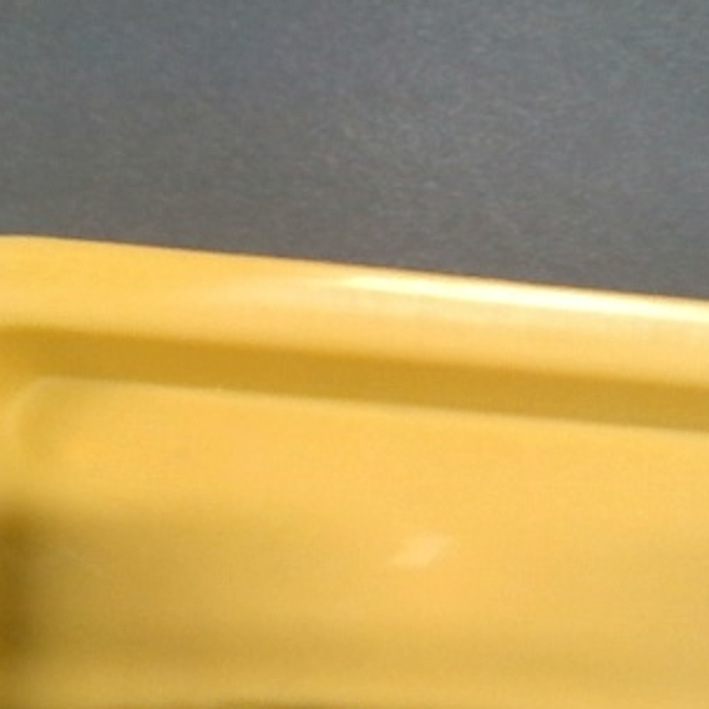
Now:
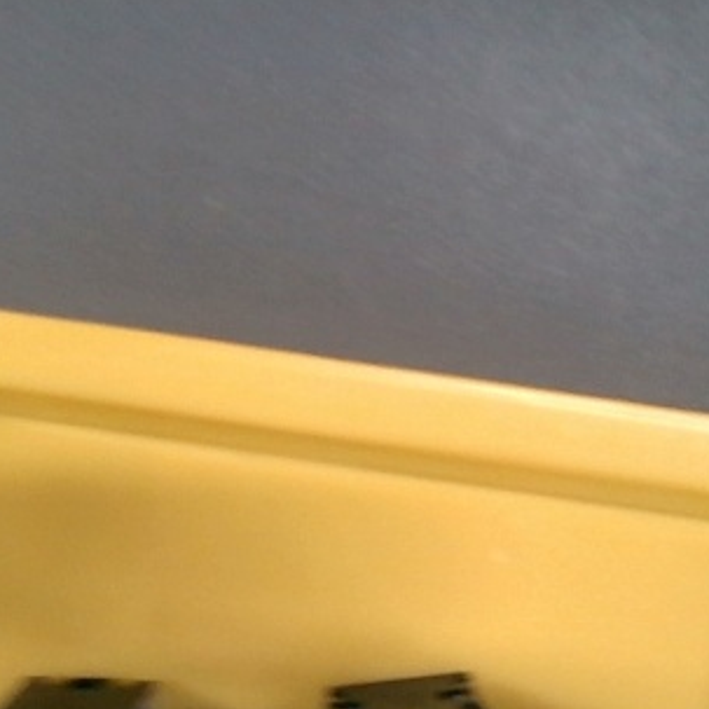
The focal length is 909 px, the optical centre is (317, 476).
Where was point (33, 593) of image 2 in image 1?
[167, 594]
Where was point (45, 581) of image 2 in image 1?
[181, 579]
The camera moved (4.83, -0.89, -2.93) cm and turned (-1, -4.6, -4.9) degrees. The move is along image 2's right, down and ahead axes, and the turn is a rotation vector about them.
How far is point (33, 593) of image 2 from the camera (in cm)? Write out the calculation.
Same point in image 1: (167, 594)
Lens distortion: small
Without the rotation = (167, 594) rotated by (1, 4.6, 4.9) degrees = (233, 567)
Parallax in x = 233 - 33 = 200 px
Pixels from centre = 233 - 317 = -84 px
Depth = (focal length · move right - pixels from centre · move ahead) / parallax = (909 · 4.83 - (-84) · (-2.93)) / 200 = (4390.47 - 246.12) / 200 = 4144.35 / 200 = 20.7 cm
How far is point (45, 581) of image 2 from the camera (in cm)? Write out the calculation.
Same point in image 1: (181, 579)
Lens distortion: small
Without the rotation = (181, 579) rotated by (1, 4.6, 4.9) degrees = (247, 553)
Parallax in x = 247 - 45 = 202 px
Pixels from centre = 247 - 317 = -70 px
Depth = (focal length · move right - pixels from centre · move ahead) / parallax = (909 · 4.83 - (-70) · (-2.93)) / 202 = (4390.47 - 205.1) / 202 = 4185.37 / 202 = 20.7 cm
